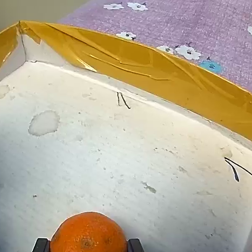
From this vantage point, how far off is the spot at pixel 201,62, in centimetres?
24.1 centimetres

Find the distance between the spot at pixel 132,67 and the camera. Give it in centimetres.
18.4 centimetres

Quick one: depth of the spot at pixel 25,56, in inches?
8.6 inches

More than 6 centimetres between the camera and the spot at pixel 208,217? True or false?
true

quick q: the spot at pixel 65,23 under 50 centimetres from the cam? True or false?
true

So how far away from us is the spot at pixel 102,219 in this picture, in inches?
4.2 inches

